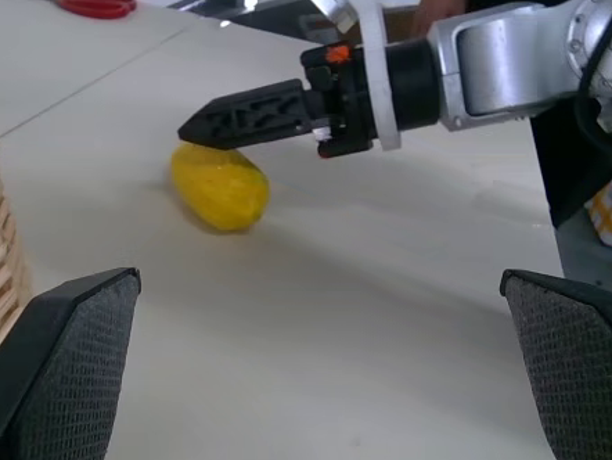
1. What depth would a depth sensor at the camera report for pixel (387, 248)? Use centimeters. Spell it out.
Thirty-three centimetres
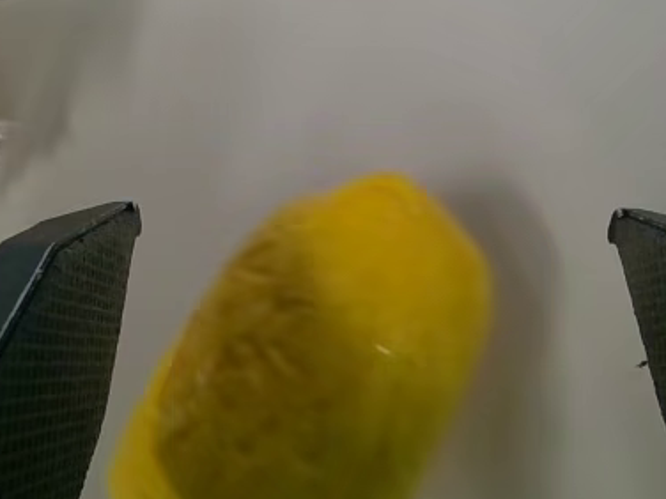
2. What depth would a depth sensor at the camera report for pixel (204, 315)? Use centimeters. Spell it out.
Eleven centimetres
